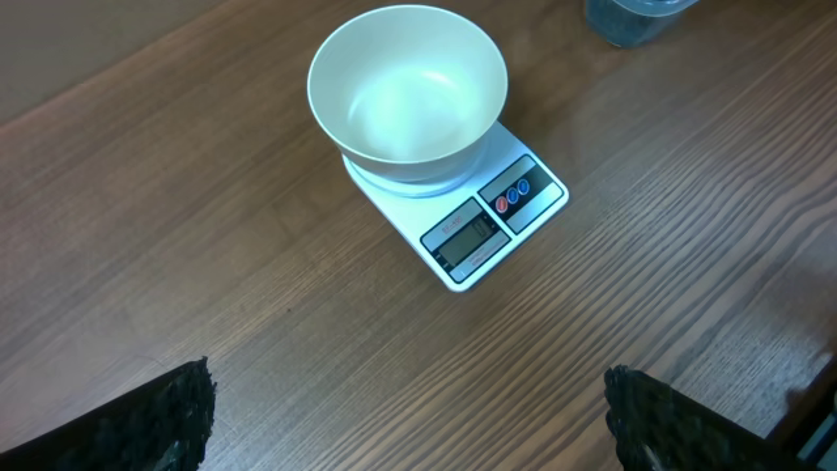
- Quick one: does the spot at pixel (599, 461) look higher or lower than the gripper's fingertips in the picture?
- lower
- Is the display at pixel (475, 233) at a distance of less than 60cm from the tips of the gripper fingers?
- yes
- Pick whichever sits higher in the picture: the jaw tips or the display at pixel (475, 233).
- the display at pixel (475, 233)
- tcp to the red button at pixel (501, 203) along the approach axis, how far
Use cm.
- 30.4cm
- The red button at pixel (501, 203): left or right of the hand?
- right
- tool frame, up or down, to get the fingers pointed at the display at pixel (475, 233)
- down
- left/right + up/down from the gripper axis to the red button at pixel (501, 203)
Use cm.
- right 7.7cm; down 7.6cm
